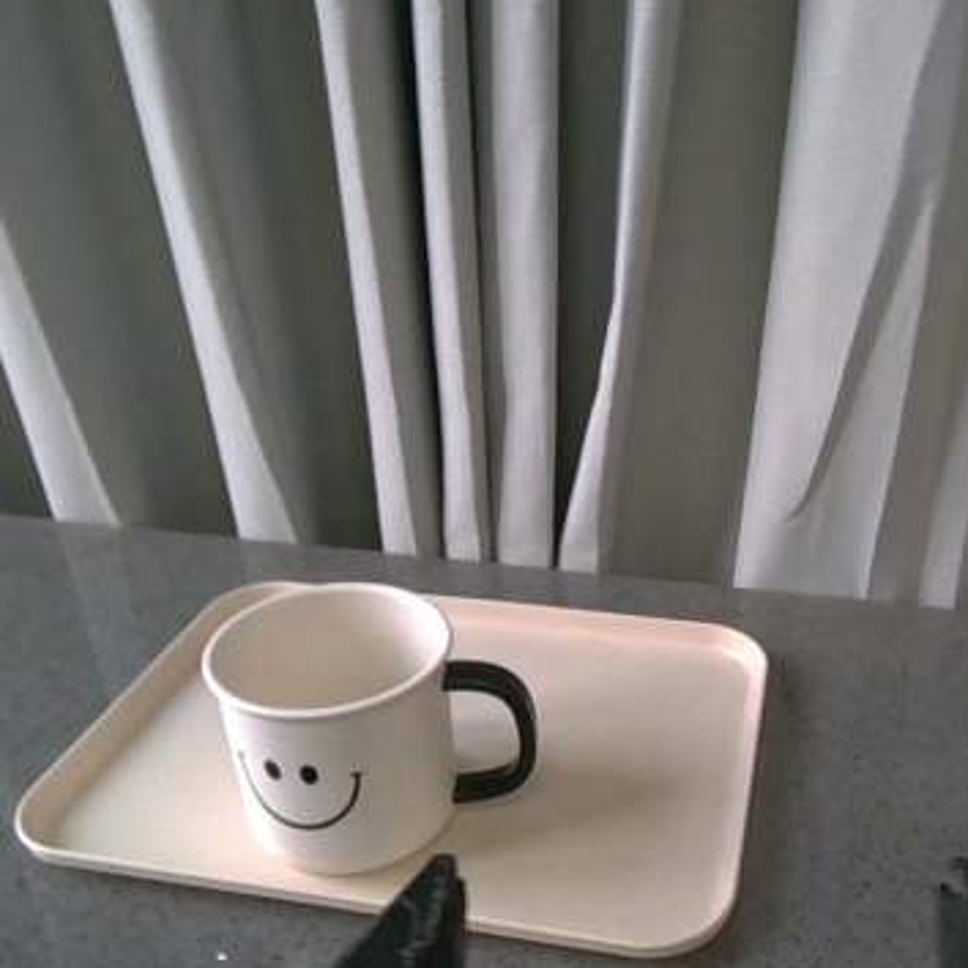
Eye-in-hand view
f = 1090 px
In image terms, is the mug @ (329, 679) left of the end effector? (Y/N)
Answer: Y
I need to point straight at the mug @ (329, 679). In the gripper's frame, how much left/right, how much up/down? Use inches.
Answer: left by 5.2, down by 7.0
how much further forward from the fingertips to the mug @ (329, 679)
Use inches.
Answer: 12.6
